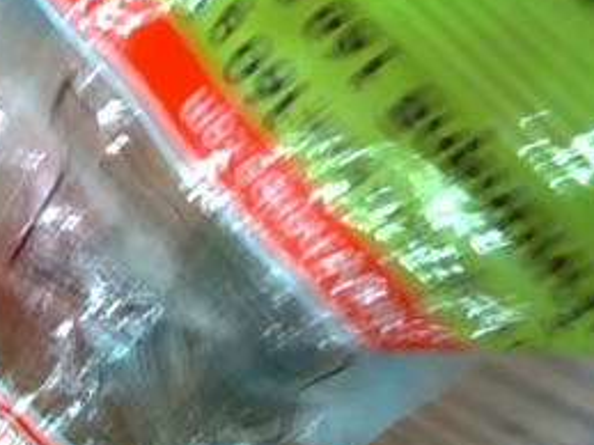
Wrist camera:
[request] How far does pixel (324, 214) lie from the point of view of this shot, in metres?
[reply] Approximately 0.079 metres.
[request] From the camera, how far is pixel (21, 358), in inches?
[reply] Approximately 4.0 inches.
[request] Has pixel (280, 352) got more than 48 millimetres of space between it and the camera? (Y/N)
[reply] Y.
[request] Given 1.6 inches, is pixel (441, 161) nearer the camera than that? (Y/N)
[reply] N.
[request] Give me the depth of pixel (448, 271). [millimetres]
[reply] Approximately 77 millimetres.
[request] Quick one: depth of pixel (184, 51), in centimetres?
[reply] Approximately 7.9 centimetres.
